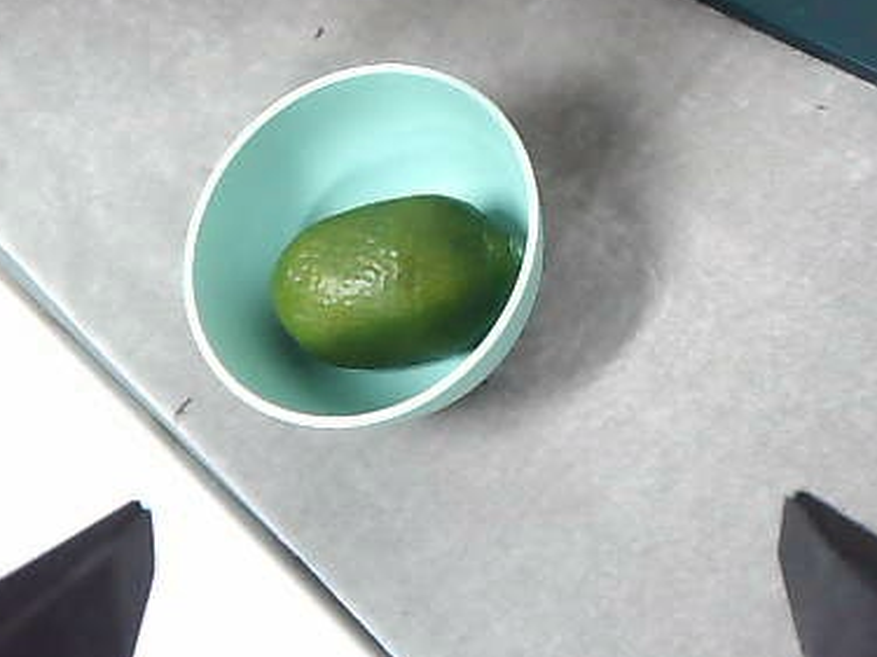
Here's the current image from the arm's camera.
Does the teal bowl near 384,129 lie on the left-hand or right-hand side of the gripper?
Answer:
Left.
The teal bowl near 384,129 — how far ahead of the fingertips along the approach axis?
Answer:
0.258m.
